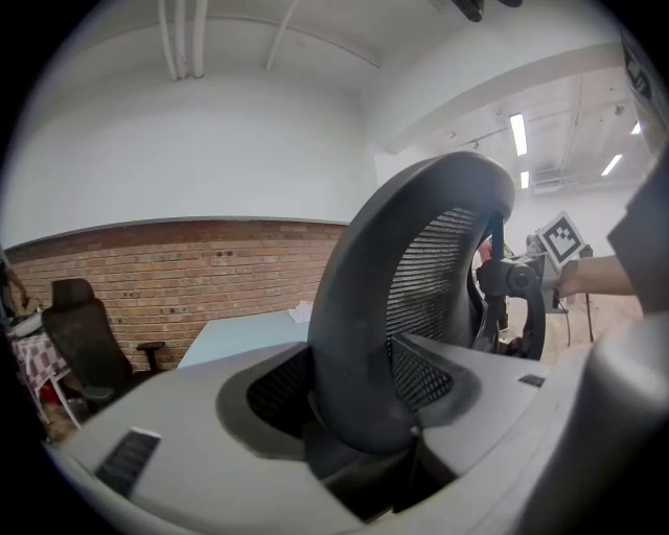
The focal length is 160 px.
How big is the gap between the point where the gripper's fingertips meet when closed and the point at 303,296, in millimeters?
1066

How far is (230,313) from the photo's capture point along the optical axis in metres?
0.87

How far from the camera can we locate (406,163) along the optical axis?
1.56 metres

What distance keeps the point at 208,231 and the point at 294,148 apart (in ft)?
2.68

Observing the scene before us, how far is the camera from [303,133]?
99.4 centimetres

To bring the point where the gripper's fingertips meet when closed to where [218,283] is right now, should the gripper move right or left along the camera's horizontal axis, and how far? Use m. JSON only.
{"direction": "left", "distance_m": 0.762}

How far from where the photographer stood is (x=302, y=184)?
1.02 metres

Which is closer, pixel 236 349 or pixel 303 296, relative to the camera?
pixel 236 349

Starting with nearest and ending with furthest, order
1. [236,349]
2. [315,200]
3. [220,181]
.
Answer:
[236,349] → [220,181] → [315,200]

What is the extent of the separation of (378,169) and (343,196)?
13.74 inches

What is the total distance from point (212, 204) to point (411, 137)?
1449mm

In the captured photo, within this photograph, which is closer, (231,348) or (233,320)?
(231,348)

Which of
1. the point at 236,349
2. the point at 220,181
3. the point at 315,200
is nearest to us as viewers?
the point at 236,349

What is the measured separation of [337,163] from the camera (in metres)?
1.15

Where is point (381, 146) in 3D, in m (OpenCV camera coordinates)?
(0.342, -0.979, 1.104)

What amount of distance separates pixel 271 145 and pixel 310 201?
49.4cm

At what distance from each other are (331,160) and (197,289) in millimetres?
1329

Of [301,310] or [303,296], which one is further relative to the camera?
[303,296]

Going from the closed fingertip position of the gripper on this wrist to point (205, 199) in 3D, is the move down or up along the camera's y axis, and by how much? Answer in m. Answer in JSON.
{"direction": "up", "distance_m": 0.438}

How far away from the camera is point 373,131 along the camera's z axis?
1127mm

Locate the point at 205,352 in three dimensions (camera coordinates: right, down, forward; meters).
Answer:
(-0.542, 0.356, 0.472)

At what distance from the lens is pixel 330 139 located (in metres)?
1.11

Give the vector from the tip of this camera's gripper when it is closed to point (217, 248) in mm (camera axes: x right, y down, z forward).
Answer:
(-763, -156, 723)

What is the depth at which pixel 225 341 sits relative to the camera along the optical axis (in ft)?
1.92

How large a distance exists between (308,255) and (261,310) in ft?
1.68

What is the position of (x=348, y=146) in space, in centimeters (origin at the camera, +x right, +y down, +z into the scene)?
(7.8, -104.3, 119.8)

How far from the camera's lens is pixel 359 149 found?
1254 mm
